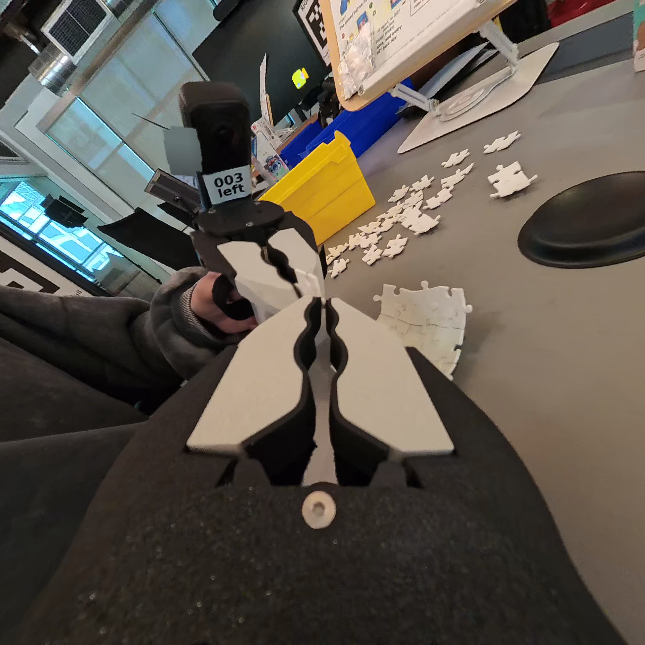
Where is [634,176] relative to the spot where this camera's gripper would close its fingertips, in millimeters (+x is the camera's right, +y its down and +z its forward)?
(213, -89, 41)

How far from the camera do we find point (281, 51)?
2.93 meters

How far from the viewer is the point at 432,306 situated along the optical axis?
21.1cm

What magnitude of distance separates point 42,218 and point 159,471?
18.348ft

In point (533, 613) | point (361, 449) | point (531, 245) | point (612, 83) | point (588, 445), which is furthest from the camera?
point (612, 83)

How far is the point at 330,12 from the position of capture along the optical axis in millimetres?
464

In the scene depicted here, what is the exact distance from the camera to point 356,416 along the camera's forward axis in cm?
7.1

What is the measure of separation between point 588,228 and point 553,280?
3.9 centimetres

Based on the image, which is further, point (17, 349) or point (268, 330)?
point (17, 349)

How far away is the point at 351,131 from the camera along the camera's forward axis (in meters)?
0.71

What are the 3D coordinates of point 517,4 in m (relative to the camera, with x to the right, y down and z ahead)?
(0.609, -0.992, 0.843)

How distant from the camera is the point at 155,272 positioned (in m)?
4.37

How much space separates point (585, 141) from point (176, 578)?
15.69 inches

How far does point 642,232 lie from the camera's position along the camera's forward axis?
16.1 centimetres

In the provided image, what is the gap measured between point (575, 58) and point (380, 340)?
1.788ft

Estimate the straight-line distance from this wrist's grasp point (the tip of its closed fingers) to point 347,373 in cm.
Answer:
6.6

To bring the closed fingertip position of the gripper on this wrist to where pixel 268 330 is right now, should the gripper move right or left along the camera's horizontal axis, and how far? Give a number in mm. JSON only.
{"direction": "left", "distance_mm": 20}

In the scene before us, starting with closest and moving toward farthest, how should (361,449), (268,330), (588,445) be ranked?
(361,449), (268,330), (588,445)

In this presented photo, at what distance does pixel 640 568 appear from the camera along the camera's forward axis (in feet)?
0.32

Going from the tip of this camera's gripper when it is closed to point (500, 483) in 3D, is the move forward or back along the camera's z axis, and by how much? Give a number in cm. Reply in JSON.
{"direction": "back", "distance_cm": 8.6}

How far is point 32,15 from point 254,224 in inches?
199.57

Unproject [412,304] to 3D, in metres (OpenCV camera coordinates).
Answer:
(0.074, -0.015, 0.224)

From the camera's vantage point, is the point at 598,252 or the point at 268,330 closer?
the point at 268,330

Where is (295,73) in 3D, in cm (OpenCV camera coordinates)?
(-30.1, -281.2, 305.1)

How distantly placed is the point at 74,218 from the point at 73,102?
1810mm

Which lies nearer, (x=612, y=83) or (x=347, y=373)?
(x=347, y=373)

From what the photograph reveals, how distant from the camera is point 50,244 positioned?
3.91m
